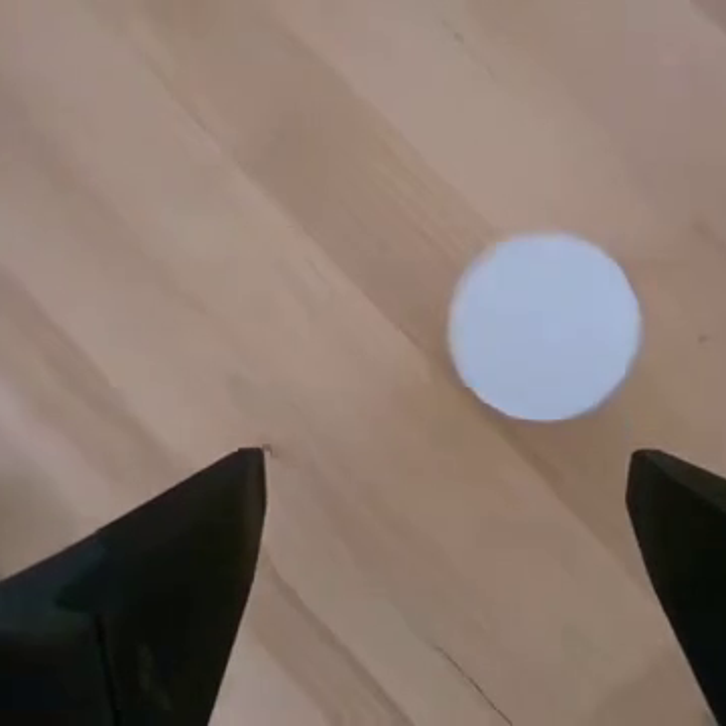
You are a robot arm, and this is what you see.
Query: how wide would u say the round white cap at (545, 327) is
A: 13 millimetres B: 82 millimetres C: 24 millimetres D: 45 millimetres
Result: D
